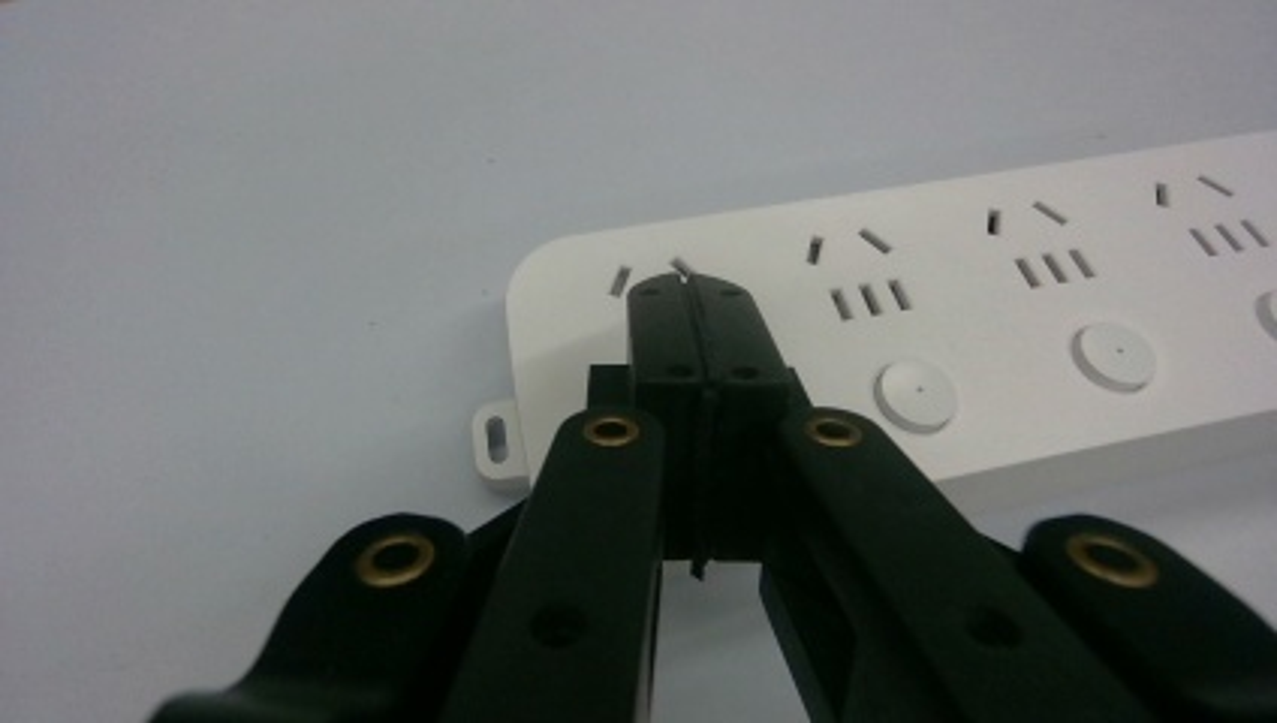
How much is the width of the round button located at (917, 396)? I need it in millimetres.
Approx. 15 mm
